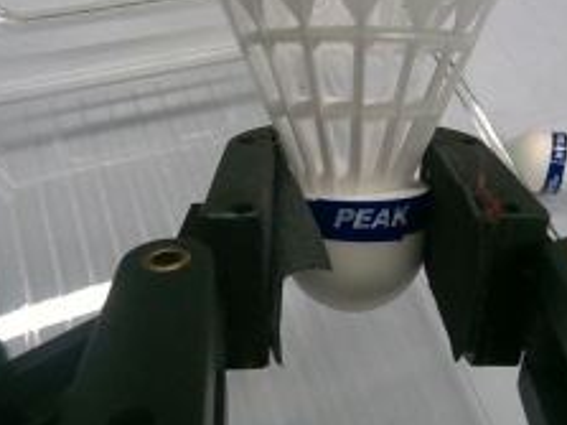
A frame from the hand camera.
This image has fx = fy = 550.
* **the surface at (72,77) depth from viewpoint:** 23.4 centimetres
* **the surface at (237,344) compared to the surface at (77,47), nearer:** the surface at (237,344)
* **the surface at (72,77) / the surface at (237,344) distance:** 18.5 centimetres
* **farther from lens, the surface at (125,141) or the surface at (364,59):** the surface at (125,141)
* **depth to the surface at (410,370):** 19.1 centimetres
